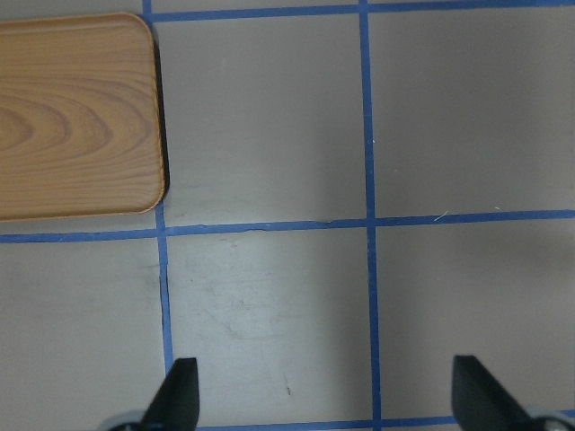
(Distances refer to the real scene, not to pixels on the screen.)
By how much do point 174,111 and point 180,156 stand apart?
51mm

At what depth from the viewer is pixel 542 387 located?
1.609ft

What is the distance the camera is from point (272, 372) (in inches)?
19.27

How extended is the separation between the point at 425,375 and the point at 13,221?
0.511 m

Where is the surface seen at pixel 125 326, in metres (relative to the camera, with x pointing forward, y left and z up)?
(0.487, 0.195, -0.131)

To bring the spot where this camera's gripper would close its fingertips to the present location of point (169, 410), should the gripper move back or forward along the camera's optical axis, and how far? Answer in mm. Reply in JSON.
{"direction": "back", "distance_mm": 47}

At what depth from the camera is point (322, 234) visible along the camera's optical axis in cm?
48.0

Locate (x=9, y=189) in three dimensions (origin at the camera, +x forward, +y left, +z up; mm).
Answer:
(475, 323, 29)

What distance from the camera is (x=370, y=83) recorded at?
1.542 ft

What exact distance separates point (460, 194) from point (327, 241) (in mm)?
162

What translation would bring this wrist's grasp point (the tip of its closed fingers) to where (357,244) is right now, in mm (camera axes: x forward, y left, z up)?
(320, -64, 24)

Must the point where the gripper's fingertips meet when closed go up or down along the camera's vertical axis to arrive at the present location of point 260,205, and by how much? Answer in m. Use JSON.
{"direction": "up", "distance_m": 0.070}

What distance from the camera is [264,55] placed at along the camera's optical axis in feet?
1.535

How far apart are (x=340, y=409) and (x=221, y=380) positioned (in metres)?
0.145

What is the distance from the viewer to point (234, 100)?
0.471m

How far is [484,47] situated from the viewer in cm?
46.7

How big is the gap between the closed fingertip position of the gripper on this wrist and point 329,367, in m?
0.352

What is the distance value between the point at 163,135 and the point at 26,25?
193 millimetres

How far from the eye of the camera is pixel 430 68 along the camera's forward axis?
46.9cm

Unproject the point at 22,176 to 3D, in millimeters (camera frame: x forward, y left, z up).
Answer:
(474, 308, 44)

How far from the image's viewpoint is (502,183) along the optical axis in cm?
47.6

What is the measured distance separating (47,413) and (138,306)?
0.567 feet
